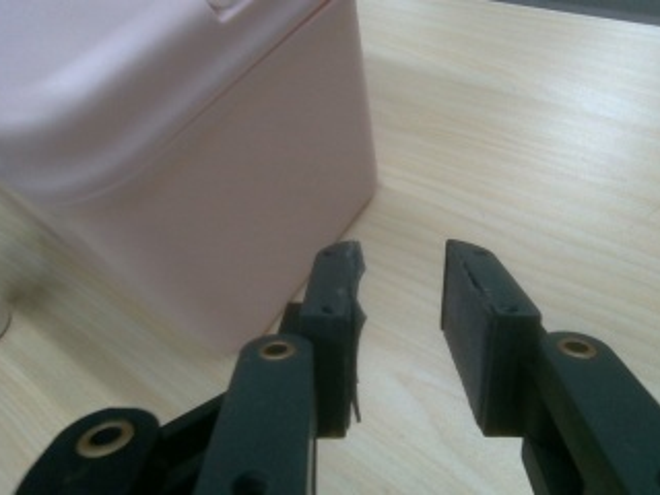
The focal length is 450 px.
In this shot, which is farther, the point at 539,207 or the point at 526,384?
the point at 539,207

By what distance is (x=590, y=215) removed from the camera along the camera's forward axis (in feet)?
0.79

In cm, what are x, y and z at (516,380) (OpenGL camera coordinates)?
(3.2, -2.3, -7.4)

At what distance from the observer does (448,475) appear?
0.596ft

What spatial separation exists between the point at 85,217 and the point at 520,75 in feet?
0.99

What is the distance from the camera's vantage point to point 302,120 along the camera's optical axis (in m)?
0.19

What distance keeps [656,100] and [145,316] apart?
0.35m

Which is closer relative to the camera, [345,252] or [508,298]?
[508,298]

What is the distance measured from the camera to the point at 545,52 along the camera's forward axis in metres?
0.33

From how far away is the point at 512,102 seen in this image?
0.999 ft

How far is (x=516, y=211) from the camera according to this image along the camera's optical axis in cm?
25.2

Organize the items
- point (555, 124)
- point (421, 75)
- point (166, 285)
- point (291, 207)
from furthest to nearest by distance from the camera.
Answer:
1. point (421, 75)
2. point (555, 124)
3. point (291, 207)
4. point (166, 285)

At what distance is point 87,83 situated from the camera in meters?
0.12

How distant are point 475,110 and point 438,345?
6.99 inches

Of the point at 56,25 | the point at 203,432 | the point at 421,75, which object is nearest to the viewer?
the point at 203,432

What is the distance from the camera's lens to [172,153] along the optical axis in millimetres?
145

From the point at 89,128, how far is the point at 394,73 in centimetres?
27.4

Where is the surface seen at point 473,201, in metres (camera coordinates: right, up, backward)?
(0.086, 0.028, -0.262)

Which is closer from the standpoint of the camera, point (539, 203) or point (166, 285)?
point (166, 285)

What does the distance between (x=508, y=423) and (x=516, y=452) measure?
0.416 feet

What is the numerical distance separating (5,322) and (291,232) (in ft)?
0.62

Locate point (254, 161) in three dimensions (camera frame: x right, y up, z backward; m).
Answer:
(-0.029, 0.034, -0.178)

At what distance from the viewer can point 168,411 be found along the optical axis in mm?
225
